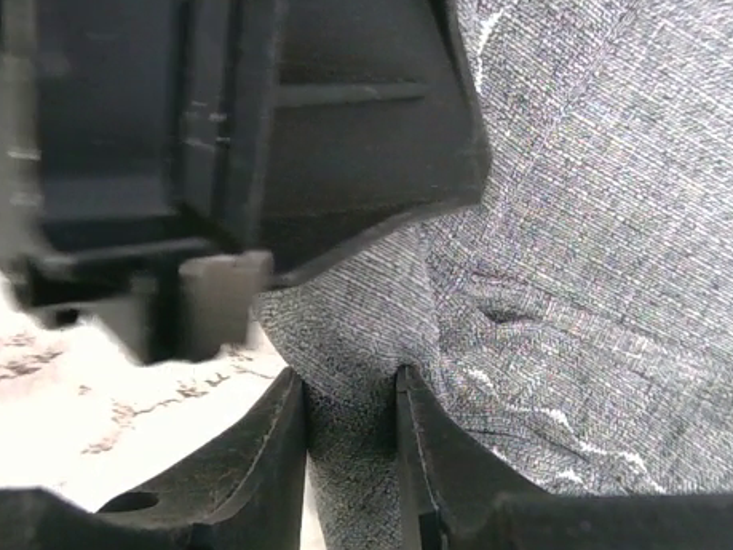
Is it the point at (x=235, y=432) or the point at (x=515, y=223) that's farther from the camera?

point at (x=515, y=223)

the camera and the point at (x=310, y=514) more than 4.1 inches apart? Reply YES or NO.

YES.

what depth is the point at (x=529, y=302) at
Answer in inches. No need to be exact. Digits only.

6

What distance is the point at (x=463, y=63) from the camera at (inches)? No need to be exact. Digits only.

4

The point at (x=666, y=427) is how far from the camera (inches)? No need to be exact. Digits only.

6

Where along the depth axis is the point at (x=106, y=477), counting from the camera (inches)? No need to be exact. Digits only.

6

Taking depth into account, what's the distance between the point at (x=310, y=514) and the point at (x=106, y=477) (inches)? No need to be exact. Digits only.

2

